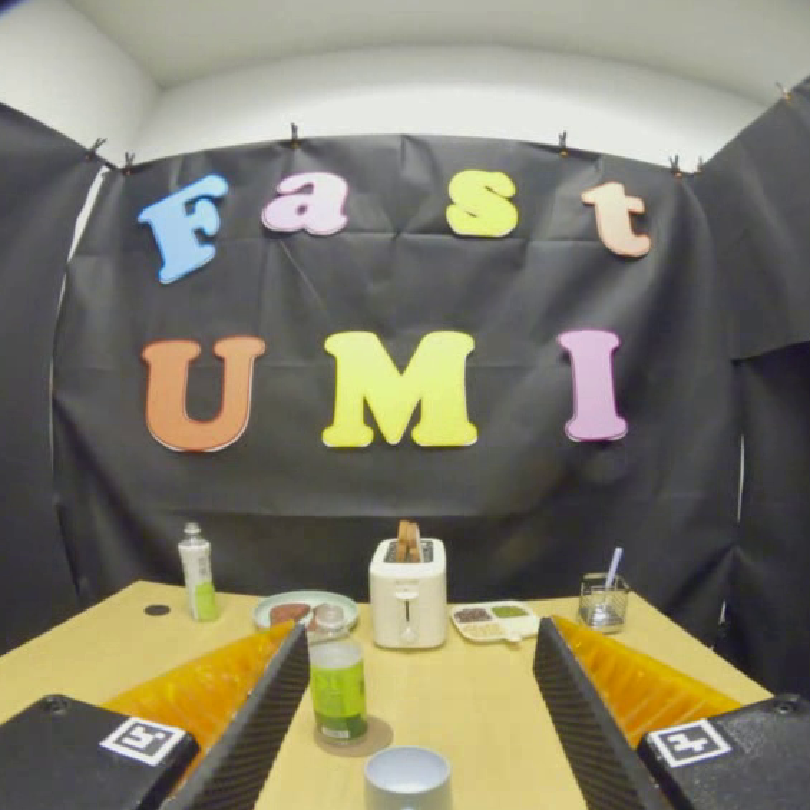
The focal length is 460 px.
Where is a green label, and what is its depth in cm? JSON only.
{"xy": [339, 688], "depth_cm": 41.2}
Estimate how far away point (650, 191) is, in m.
1.08
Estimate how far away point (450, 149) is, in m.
1.06
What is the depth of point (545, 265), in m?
1.06
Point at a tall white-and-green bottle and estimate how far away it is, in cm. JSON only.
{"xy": [198, 572], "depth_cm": 73.1}
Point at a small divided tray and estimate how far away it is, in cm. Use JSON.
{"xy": [493, 621], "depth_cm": 76.6}
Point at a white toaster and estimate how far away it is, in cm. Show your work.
Pixel: (407, 591)
Opposite edges: (371, 595), (447, 591)
Size in pixels = √((447 − 371)² + (595 − 591)²) = 76 px
Physical size ≈ 12.0 cm
Distance = focal length × physical size ÷ size in pixels = 460 × 12.0 ÷ 76 = 72.6 cm
